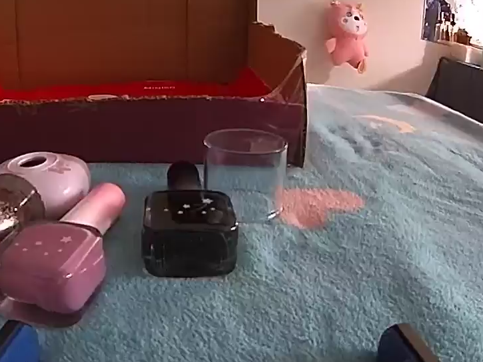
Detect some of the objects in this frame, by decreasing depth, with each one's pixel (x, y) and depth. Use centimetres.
- pink plush toy: [348, 25]; 119.1 cm
- clear glass cup: [249, 166]; 17.3 cm

